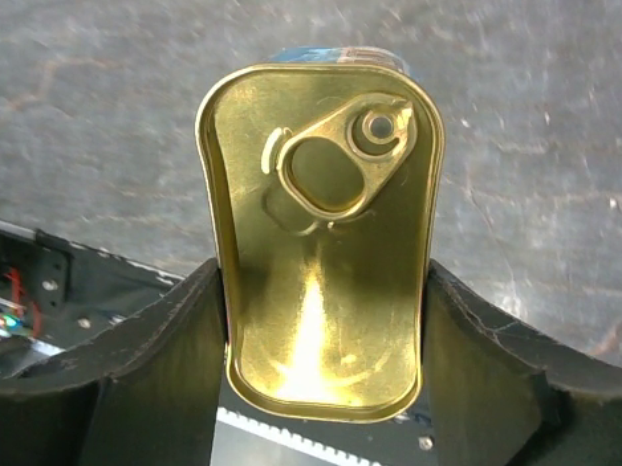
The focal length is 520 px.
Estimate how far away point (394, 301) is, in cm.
13.2
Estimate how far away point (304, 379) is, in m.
0.14
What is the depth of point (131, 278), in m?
0.51
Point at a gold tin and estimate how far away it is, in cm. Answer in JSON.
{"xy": [322, 154], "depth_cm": 11.9}
